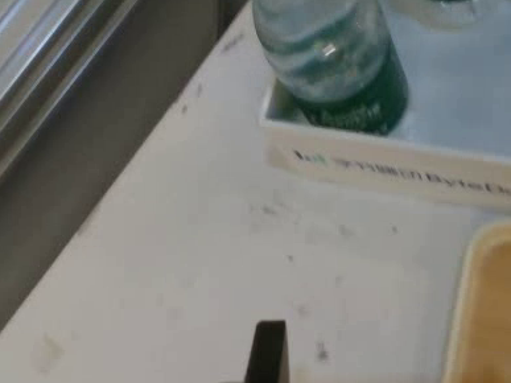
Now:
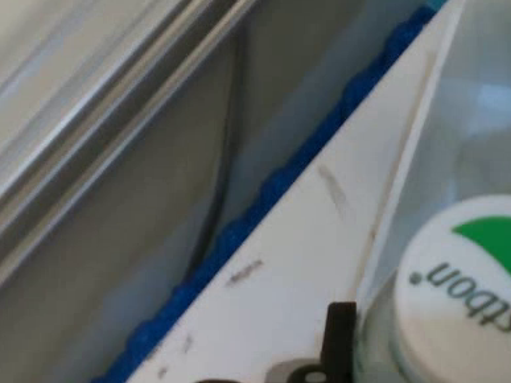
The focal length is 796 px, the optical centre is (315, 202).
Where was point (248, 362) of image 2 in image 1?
[240, 98]
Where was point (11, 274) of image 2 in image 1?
[74, 85]
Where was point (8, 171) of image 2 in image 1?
[67, 5]
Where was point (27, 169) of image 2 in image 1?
[79, 3]
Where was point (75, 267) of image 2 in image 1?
[114, 106]
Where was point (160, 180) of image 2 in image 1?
[172, 38]
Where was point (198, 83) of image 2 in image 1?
out of view
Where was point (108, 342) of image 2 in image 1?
hidden
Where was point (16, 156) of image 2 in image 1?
out of view
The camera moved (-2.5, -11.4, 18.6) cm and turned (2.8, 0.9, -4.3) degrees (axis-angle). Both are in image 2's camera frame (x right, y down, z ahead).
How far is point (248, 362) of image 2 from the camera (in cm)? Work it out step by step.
Match in image 1: (240, 98)
Lens distortion: small
Corrected for the turn = (240, 98) rotated by (-2.8, -0.9, 4.3) degrees = (234, 131)
Disparity in y = 131 - 362 = -231 px
Pixels from centre = 131 - 202 = -71 px
Depth = (focal length * move down - pixels from centre * move ahead) / disparity = (796 * (-11.4) - (-71) * 18.6) / (-231) = (-9074.4 - (-1320.6)) / (-231) = -7753.8 / (-231) = 33.6 cm
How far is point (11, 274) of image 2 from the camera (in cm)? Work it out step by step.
Match in image 1: (74, 85)
Lens distortion: small
Corrected for the turn = (74, 85) rotated by (-2.8, -0.9, 4.3) degrees = (70, 106)
Disparity in y = 106 - 274 = -168 px
Pixels from centre = 106 - 202 = -96 px
Depth = (focal length * move down - pixels from centre * move ahead) / disparity = (796 * (-11.4) - (-96) * 18.6) / (-168) = (-9074.4 - (-1785.6)) / (-168) = -7288.8 / (-168) = 43.4 cm
